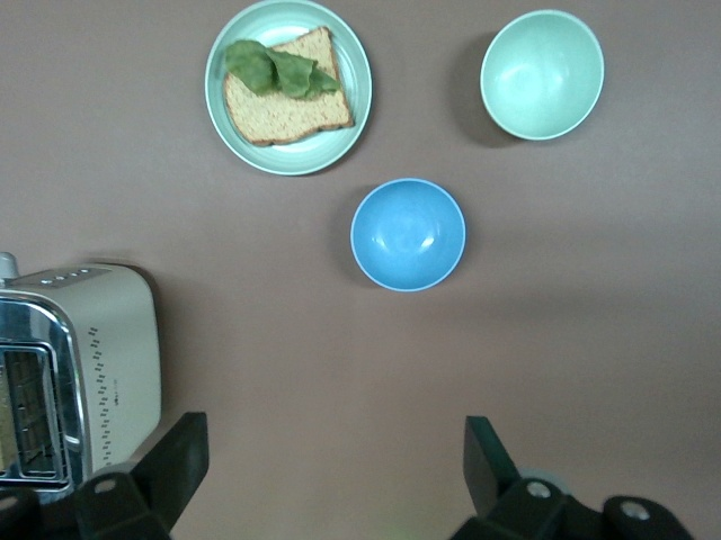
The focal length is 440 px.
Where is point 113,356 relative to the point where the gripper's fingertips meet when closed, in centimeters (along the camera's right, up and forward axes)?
(-27.2, -2.9, 32.3)

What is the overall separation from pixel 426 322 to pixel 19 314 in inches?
17.94

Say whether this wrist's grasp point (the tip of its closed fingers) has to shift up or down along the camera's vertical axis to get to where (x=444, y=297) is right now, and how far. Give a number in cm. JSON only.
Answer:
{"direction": "up", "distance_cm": 3.2}

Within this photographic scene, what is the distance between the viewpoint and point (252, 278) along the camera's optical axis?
0.59 metres

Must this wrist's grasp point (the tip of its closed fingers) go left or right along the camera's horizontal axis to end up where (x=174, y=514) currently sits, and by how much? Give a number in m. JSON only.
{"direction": "left", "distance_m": 0.044}

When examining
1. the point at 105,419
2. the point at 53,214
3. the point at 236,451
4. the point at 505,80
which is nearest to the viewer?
the point at 105,419

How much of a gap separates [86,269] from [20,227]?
5.02 inches

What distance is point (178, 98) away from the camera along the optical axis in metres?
0.55

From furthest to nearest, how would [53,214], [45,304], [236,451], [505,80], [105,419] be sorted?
[236,451]
[53,214]
[505,80]
[105,419]
[45,304]

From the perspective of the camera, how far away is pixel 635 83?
53.1cm

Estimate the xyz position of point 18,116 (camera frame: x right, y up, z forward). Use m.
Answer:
(-0.441, 0.203, 0.553)

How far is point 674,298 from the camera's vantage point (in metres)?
0.58

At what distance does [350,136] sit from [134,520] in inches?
19.62

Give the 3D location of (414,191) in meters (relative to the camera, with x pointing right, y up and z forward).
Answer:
(0.061, 0.101, 0.531)

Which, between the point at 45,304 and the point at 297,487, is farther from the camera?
the point at 297,487

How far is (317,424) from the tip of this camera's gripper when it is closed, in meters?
0.49

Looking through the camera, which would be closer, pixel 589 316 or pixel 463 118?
pixel 463 118

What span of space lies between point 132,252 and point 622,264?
0.65m

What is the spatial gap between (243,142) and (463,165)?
27.8cm

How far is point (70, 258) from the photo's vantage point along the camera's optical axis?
23.18 inches

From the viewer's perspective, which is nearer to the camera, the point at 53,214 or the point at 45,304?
the point at 45,304

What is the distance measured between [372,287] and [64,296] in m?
0.35

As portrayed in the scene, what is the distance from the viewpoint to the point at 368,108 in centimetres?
51.9

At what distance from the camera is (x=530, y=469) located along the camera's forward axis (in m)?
0.63

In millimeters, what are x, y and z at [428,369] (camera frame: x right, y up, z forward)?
(90, -132, 609)

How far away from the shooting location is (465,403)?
61.6cm

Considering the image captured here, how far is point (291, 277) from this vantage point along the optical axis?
589 millimetres
